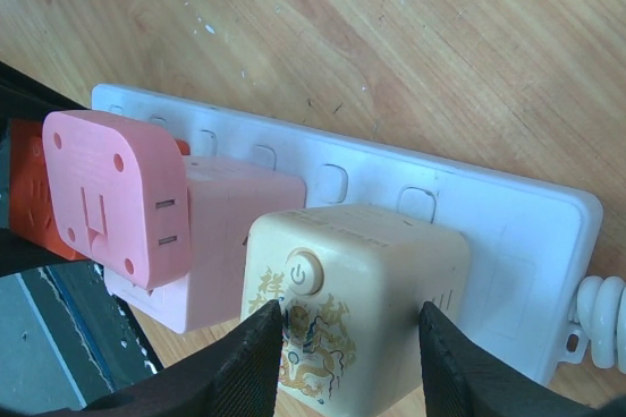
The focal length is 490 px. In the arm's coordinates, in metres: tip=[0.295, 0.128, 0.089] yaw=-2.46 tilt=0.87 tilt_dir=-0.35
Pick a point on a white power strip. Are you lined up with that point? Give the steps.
White power strip: pixel (525, 219)
Where the gripper would land if lowered vertically: (352, 311)
Offset right in the image ≈ 0.040 m
Offset up in the image ≈ 0.028 m
Image right, in the arm's axes = (cos(yaw), sin(yaw)) = (cos(-2.46), sin(-2.46)) = (-0.777, -0.630)
Image up, in the arm's axes = (-sin(yaw), cos(yaw)) = (0.630, -0.777)
Move = offset right × image right + offset up × image up = 0.040 × (-0.777, -0.630) + 0.028 × (0.630, -0.777) = (-0.013, -0.047) m
Goal = tip + move = (0.295, 0.128) + (-0.013, -0.047) = (0.282, 0.081) m
Length of the move = √((-0.013)² + (-0.047)²) = 0.049 m
Lined up (within 0.02 m)? 0.049 ≥ 0.02, so no
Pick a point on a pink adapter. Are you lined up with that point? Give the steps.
Pink adapter: pixel (234, 190)
Where the gripper would land if lowered vertically: (352, 311)
Offset right in the image ≈ -0.056 m
Offset up in the image ≈ 0.036 m
Image right, in the arm's axes = (cos(yaw), sin(yaw)) = (cos(-2.46), sin(-2.46)) = (-0.777, -0.630)
Image up, in the arm's axes = (-sin(yaw), cos(yaw)) = (0.630, -0.777)
Move = offset right × image right + offset up × image up = -0.056 × (-0.777, -0.630) + 0.036 × (0.630, -0.777) = (0.066, 0.007) m
Goal = tip + move = (0.295, 0.128) + (0.066, 0.007) = (0.361, 0.135) m
Length of the move = √(0.066² + 0.007²) = 0.066 m
Lined up (within 0.02 m)? 0.066 ≥ 0.02, so no
